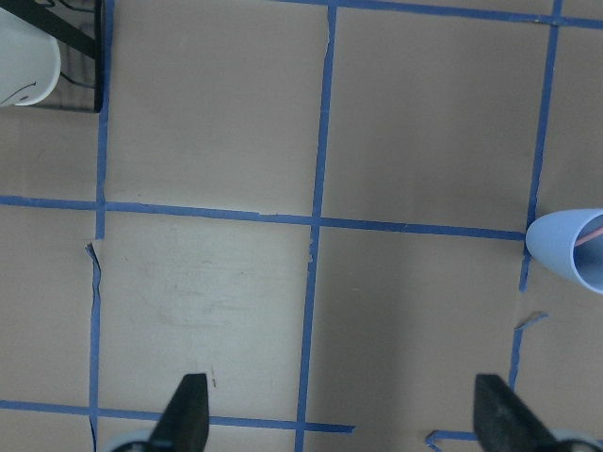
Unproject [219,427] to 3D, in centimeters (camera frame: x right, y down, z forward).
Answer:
(-10.0, 23.4, 51.2)

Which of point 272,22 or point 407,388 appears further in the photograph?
point 407,388

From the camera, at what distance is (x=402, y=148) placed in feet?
1.596

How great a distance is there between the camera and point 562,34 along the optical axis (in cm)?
47.7

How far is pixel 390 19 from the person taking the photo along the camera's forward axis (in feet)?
1.559

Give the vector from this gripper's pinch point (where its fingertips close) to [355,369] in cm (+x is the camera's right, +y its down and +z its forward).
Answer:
(4.7, 10.7, 34.7)

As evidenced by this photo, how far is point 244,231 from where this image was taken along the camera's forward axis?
493 mm

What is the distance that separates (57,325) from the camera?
1.644 ft

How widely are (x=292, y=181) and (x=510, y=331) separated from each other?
11.99 inches

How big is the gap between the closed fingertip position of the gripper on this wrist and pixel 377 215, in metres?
0.347

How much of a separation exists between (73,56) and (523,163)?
50.8 centimetres

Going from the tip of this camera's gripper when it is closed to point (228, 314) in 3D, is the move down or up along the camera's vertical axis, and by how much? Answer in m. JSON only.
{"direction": "down", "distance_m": 0.043}

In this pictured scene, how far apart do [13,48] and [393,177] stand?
1.223ft

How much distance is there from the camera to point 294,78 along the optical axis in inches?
18.89

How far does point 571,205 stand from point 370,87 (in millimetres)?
263

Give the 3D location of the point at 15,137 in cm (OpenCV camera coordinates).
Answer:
(-32.0, -10.1, 48.3)

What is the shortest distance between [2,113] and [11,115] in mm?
11

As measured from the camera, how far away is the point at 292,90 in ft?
1.578

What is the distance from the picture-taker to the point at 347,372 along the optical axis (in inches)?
19.96

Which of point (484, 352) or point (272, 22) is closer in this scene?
point (272, 22)

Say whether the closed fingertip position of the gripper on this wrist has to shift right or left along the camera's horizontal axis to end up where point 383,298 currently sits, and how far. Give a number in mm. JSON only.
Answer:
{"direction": "right", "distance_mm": 79}

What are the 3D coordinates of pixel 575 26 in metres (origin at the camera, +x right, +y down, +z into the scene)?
(0.297, -0.221, 0.477)

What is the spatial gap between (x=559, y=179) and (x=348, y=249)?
24.9cm

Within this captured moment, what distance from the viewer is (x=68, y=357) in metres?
0.504
